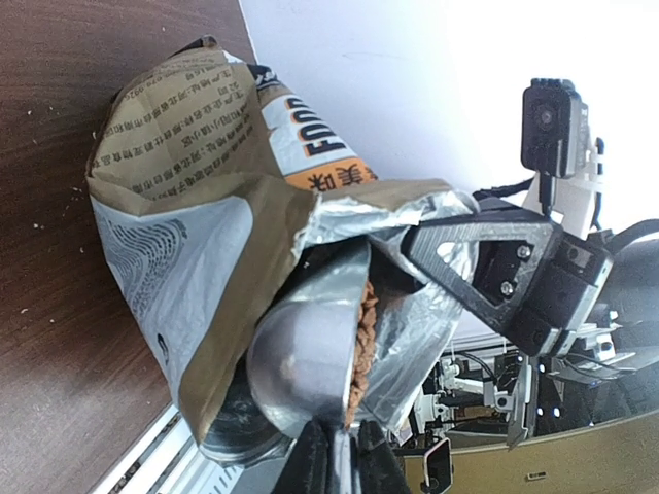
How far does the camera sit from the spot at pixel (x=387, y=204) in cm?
The spot at pixel (x=387, y=204) sits about 13.2 cm away.
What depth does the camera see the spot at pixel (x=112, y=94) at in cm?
It's roughly 25.8 cm from the lens.
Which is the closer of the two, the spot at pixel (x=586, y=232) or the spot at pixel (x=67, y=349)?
The nearer one is the spot at pixel (x=586, y=232).
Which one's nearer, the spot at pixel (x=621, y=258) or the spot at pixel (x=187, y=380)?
It's the spot at pixel (x=187, y=380).
